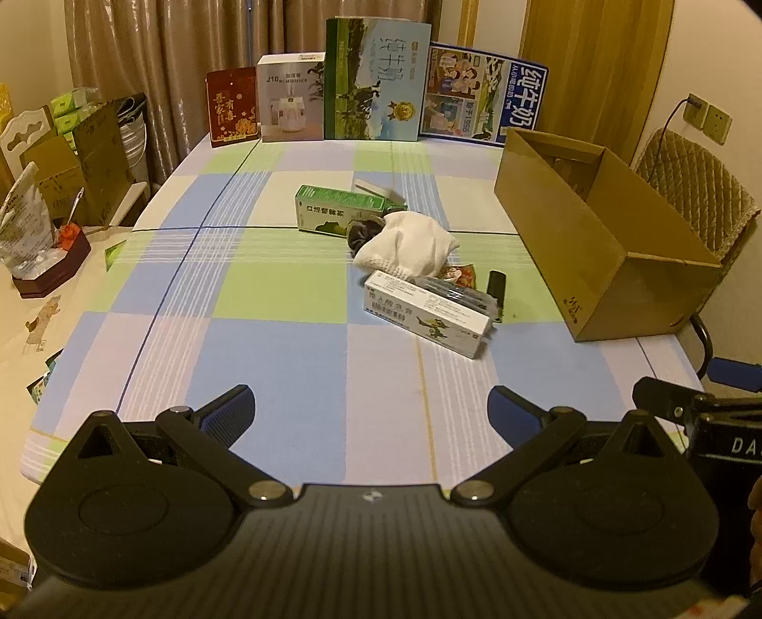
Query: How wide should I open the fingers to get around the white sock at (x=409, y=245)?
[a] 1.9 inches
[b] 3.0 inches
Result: b
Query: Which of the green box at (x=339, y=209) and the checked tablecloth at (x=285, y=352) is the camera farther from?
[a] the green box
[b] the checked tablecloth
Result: a
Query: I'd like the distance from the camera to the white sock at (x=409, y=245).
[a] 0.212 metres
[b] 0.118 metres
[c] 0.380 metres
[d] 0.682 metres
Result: c
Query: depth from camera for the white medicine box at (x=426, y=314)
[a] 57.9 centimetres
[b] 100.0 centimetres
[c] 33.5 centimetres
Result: c
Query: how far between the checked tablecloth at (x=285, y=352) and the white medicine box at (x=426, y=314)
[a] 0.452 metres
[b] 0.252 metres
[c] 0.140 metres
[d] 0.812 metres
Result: c
